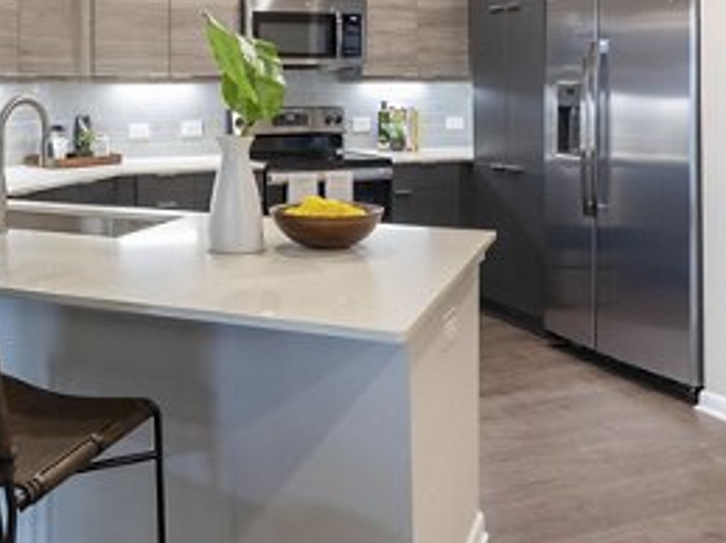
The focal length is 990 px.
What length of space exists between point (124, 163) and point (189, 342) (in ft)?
9.65

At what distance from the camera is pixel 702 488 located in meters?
3.41

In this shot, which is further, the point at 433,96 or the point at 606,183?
the point at 433,96

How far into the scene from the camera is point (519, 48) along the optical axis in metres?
5.17

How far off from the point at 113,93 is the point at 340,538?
366 cm

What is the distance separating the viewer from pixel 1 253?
2377 mm

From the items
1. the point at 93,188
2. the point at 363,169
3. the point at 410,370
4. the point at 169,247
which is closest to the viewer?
the point at 410,370

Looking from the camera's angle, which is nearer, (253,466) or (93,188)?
(253,466)

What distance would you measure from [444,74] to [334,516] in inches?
160

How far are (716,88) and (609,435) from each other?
1393 mm

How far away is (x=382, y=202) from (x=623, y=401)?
1.70 meters

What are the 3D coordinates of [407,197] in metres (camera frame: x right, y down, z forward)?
(0.23, -0.41, 5.50)

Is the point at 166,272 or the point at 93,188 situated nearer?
the point at 166,272

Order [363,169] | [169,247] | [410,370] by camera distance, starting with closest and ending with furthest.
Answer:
[410,370] → [169,247] → [363,169]

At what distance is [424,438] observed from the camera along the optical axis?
2134mm

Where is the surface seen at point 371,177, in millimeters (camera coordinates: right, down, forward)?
(35, -501, 5267)

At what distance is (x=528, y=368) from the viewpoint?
4.74m

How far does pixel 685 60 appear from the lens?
408 cm

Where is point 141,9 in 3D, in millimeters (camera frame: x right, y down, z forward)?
(-1122, -1331, 4847)

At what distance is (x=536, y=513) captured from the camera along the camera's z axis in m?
3.15

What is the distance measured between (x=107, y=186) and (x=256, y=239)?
2238 millimetres

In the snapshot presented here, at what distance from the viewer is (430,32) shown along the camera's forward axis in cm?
569

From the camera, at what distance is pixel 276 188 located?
5175 mm
